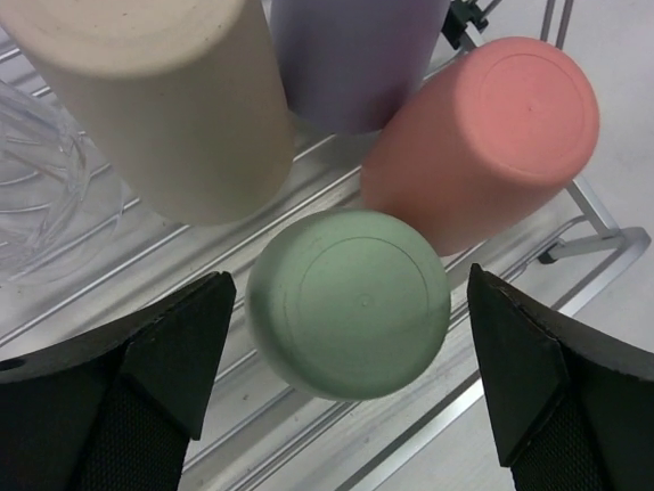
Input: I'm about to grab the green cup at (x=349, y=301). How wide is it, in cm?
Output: 6.0 cm
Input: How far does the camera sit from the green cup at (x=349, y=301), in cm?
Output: 12.3 cm
